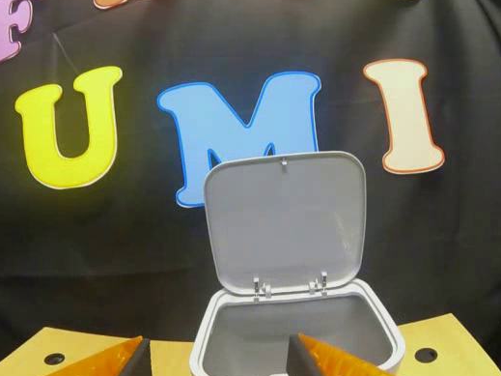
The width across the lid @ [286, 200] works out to 0.19 metres.
